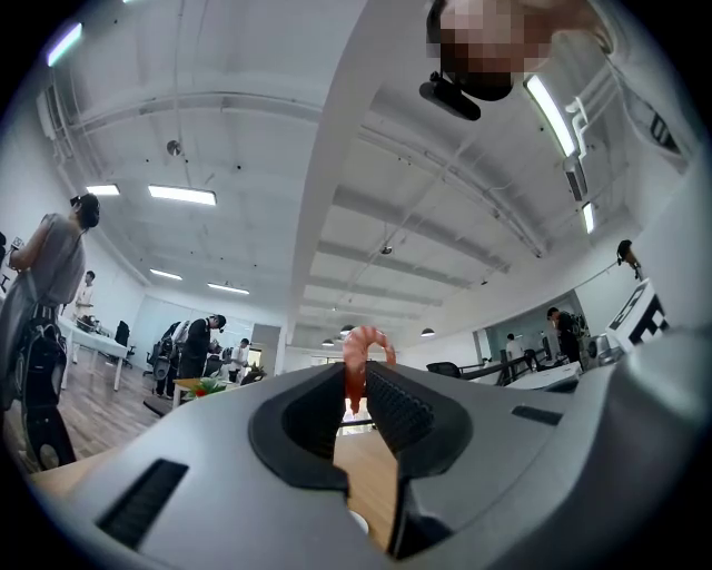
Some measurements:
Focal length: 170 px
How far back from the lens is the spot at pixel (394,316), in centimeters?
728.4 centimeters or so.
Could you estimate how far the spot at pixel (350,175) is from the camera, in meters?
It's 2.341 meters away.
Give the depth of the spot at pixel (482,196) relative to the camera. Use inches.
82.9 inches or so.
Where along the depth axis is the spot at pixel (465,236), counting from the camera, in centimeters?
339.3 centimeters or so.
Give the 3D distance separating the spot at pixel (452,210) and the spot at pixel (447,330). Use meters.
Looks like 5.019 meters.
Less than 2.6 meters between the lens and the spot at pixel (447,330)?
no
